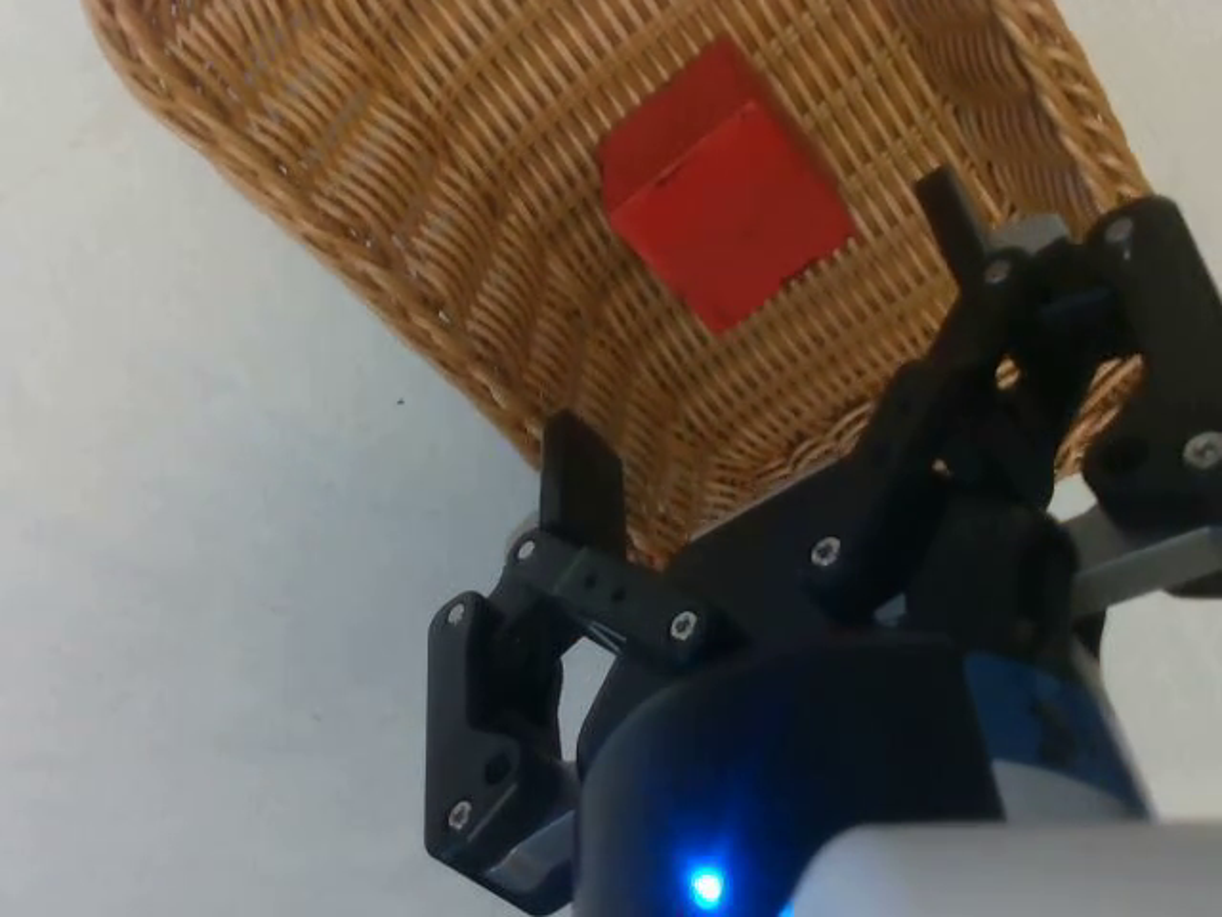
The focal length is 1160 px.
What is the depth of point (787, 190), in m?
0.304
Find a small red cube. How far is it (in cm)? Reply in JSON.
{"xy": [718, 191], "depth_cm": 30.4}
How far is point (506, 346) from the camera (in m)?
0.352
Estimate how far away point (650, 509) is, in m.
0.395
